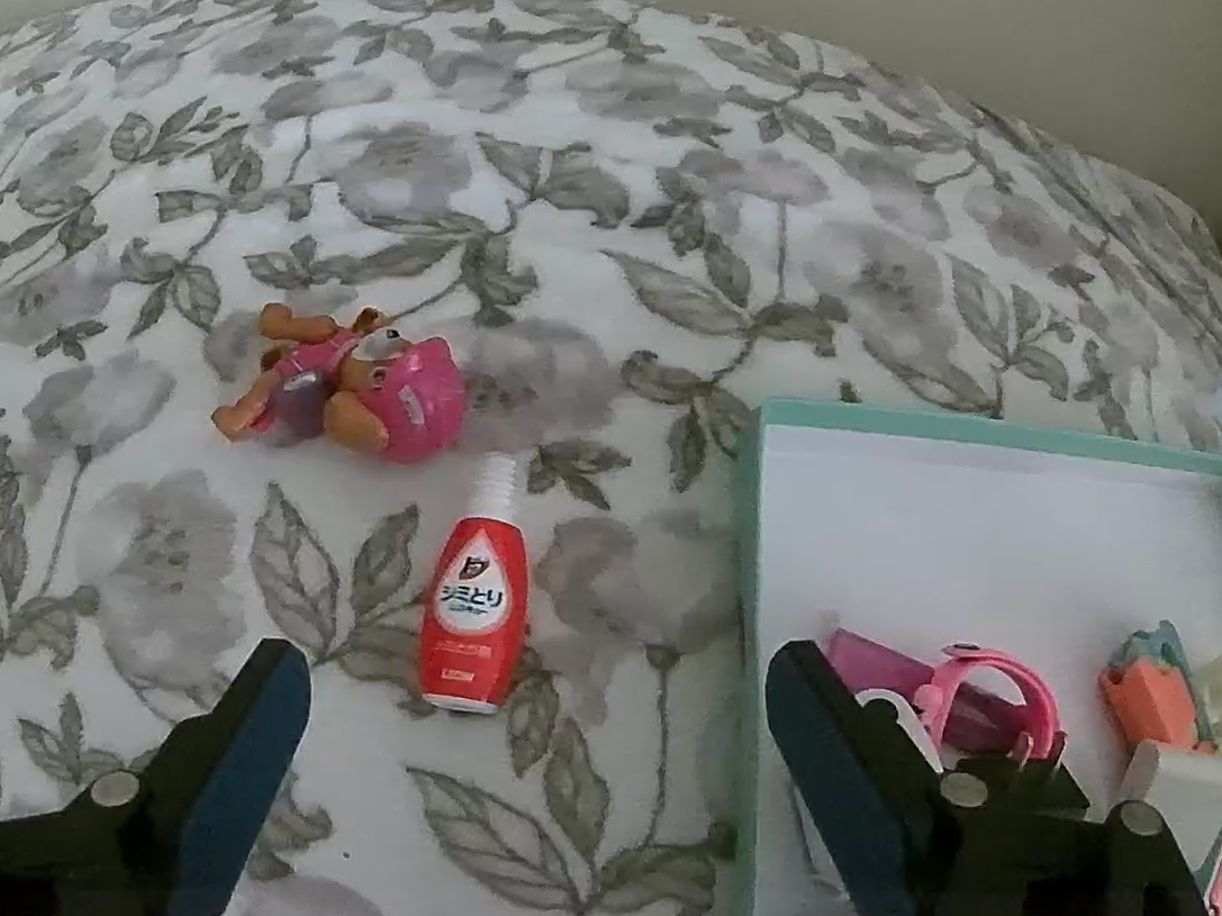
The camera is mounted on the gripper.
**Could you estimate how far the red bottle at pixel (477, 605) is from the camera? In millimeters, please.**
Roughly 179 mm.

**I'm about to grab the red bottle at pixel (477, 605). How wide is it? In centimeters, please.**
Roughly 2.6 cm.

